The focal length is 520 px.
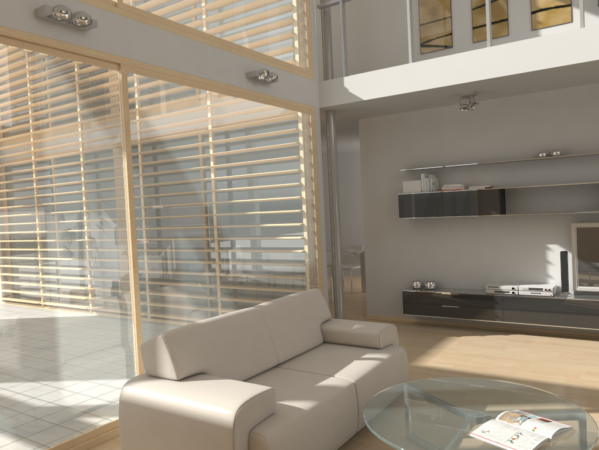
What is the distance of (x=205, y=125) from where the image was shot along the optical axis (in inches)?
176

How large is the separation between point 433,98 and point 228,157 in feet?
8.41

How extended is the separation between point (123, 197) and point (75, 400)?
1.42 meters

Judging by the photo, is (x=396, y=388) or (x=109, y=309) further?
(x=109, y=309)

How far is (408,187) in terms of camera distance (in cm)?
638

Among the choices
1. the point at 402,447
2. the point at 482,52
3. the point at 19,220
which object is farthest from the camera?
the point at 482,52

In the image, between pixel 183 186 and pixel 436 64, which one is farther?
pixel 436 64

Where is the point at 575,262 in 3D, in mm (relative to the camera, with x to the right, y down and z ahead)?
(2966, 406, 5579)

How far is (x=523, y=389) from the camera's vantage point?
3171 millimetres

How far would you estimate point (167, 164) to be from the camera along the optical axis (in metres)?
4.11

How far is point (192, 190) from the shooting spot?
4333mm

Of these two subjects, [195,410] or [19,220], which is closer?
[195,410]

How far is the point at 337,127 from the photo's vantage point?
25.0ft

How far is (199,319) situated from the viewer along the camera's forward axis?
4369mm

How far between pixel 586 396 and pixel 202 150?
11.9 ft

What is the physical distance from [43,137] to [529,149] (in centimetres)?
495

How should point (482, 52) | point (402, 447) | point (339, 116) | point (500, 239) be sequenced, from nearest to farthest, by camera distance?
point (402, 447)
point (482, 52)
point (500, 239)
point (339, 116)

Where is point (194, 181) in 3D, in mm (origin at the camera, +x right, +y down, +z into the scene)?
(-882, -366, 4358)

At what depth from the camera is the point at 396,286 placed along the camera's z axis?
22.4 ft

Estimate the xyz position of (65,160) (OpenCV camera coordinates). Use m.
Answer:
(-1.54, -0.43, 3.42)

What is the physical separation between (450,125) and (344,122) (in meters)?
1.52

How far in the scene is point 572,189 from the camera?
5.64 metres

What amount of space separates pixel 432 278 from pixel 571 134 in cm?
228
